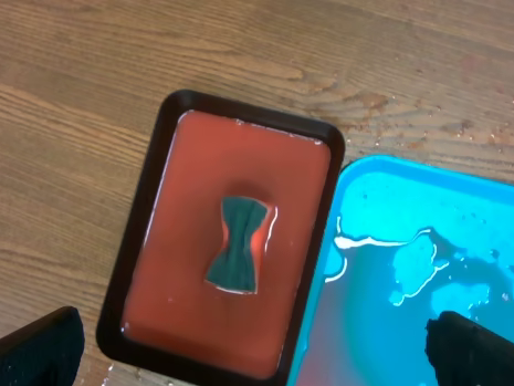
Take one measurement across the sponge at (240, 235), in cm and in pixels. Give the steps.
Physical span ≈ 9.1 cm
Endpoints: (229, 291), (248, 198)
Apparent span = √((248 − 229)² + (291 − 198)²) = 95 px
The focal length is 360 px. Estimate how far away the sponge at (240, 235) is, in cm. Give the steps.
Depth = focal length × physical span ÷ apparent span = 360 × 9.1 ÷ 95 = 34.5 cm
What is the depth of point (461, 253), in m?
0.36
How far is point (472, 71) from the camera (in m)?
0.39
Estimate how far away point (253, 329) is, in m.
0.37
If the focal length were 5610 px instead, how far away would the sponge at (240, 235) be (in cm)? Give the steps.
Depth = focal length × physical span ÷ apparent span = 5610 × 9.1 ÷ 95 = 537.4 cm
